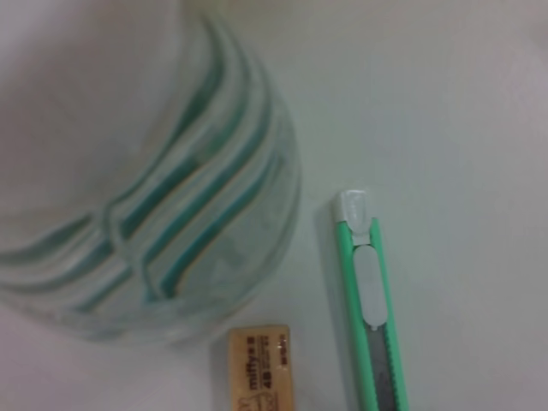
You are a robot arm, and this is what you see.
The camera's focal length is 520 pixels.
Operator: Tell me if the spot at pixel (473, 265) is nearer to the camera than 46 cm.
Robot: yes
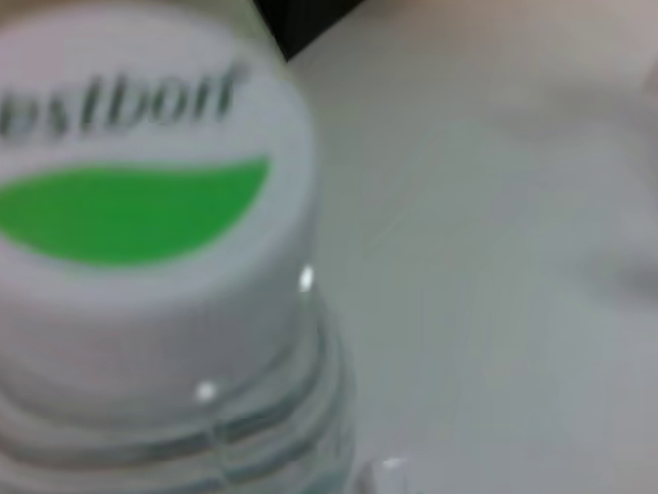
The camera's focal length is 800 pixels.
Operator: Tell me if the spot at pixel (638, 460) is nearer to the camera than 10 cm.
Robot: no
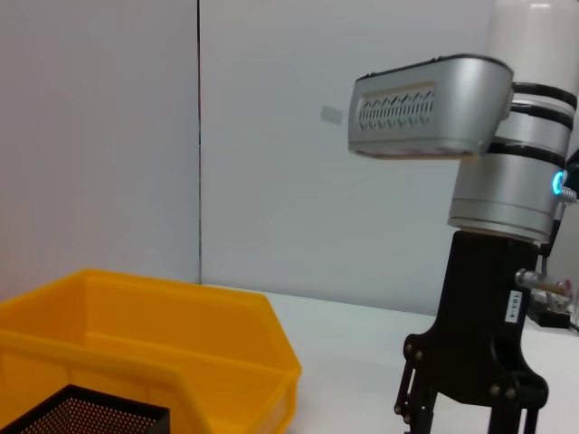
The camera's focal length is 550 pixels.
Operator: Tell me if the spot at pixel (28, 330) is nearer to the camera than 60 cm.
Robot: yes
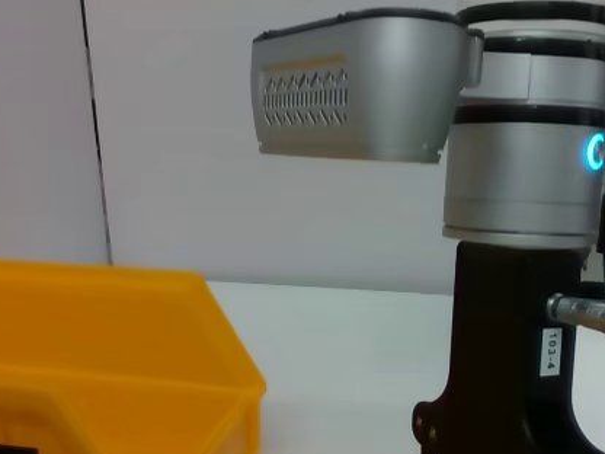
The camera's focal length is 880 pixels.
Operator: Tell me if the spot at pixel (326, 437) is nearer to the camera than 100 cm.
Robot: yes
